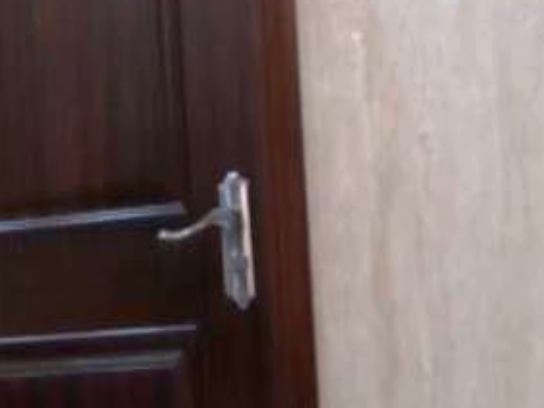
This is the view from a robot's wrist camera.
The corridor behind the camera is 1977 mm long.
### Checking: how far is the spot at [313, 92] from my camera right now? Reply in plain English.
The distance between the lens and the spot at [313, 92] is 81.1 cm.

### what is distance of the spot at [397, 366] to the camera
Reply in plain English.
The spot at [397, 366] lies at roughly 80.4 cm from the camera.

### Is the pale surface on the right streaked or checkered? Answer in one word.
Streaked

### Checking: how far is the spot at [158, 61] from the dark door seen at [72, 142]? Reply in plain English.
The direct distance between the spot at [158, 61] and the dark door seen at [72, 142] works out to 16.3 cm.

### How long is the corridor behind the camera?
1977 mm

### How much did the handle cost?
Can't tell from the photo

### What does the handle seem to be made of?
Silvery metal

### Give the depth of the dark door seen at [72, 142] relative to the camera. Reply in plain English.
The depth of the dark door seen at [72, 142] is 97.1 cm.

